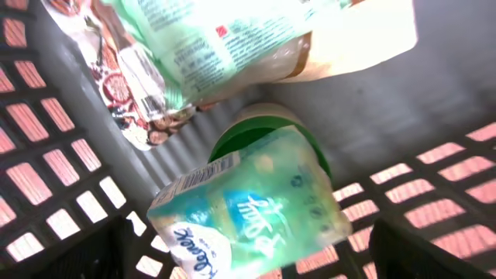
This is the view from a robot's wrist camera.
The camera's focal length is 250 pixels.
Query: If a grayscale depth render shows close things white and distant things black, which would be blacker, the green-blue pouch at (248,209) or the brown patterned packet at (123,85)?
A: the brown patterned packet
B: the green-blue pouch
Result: A
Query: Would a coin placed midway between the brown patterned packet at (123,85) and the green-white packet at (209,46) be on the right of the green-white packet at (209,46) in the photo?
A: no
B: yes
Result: A
